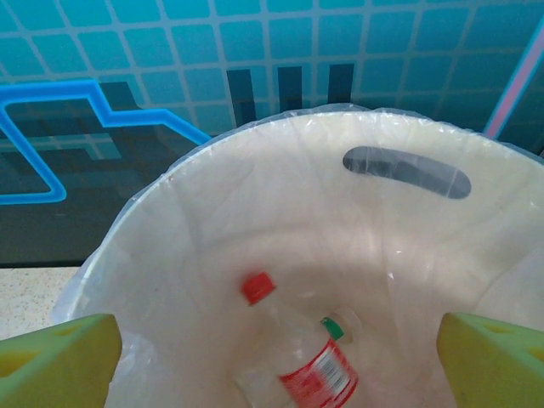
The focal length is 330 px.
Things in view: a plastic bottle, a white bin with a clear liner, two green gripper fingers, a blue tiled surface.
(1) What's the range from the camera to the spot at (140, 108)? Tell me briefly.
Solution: The spot at (140, 108) appears at a camera distance of 30.5 centimeters.
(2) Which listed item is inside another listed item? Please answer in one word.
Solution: Bottle
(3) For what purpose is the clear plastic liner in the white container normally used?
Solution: Collecting waste and keeping the container clean
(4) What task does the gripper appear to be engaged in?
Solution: It appears to be disposing of a plastic bottle in a lined bin.
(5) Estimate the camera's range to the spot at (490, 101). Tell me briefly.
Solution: From the lens, the spot at (490, 101) is about 29.2 centimeters away.
